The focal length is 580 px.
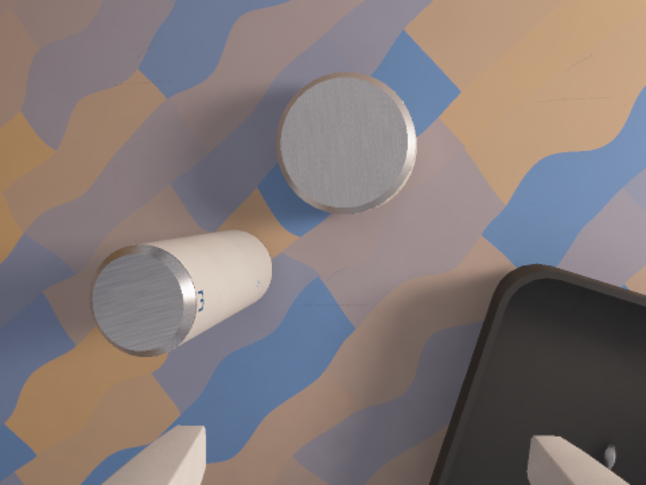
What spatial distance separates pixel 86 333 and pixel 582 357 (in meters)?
0.340

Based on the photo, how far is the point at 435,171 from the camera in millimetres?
371

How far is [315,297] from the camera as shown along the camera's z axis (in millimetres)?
392

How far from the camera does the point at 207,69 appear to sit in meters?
0.394

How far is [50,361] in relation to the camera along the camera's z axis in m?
0.434

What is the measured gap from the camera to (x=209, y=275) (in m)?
0.289

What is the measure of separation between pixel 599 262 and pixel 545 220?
0.042 m

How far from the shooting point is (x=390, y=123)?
0.339 metres

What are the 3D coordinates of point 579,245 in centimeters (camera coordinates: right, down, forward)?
(16.1, 0.2, 35.7)

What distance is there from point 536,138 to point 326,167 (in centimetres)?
13.3

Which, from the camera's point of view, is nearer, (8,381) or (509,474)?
(509,474)

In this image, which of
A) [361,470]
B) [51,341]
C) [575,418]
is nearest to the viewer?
[575,418]

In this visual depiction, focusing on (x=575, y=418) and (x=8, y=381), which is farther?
(x=8, y=381)

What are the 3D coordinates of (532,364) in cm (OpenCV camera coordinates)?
(13.4, 7.8, 36.5)

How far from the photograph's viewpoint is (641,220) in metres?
0.349

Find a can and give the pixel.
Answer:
(176,288)

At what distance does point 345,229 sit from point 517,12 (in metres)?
0.173

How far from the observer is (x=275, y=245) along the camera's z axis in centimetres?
39.5
